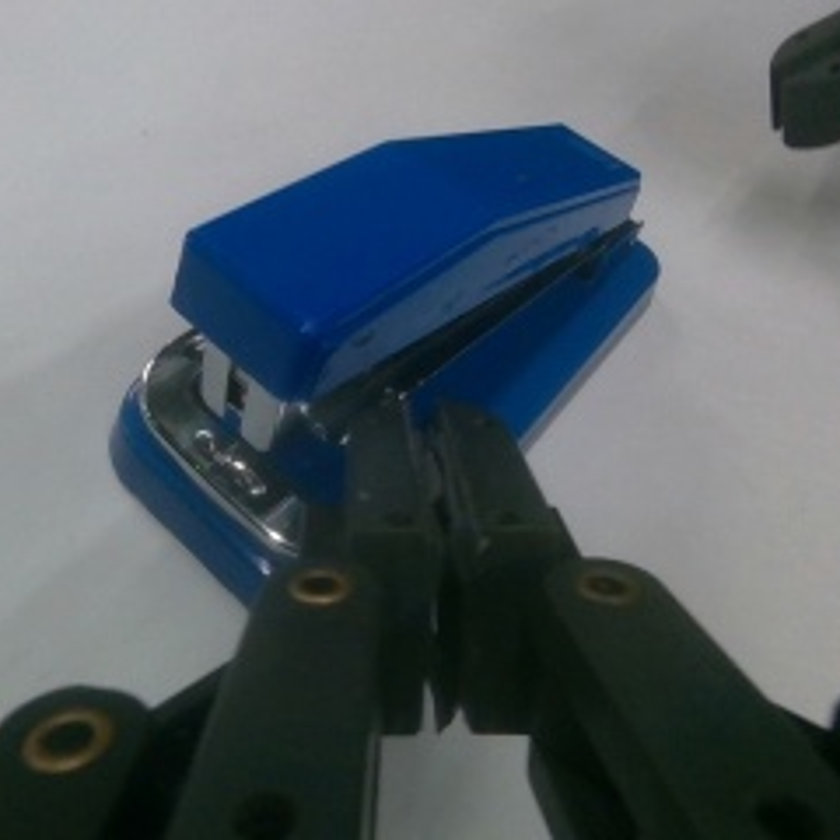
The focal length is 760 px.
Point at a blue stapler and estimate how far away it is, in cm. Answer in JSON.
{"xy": [435, 274], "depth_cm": 9.5}
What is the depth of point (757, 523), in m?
0.158
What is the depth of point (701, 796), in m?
0.048
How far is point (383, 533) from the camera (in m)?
0.077
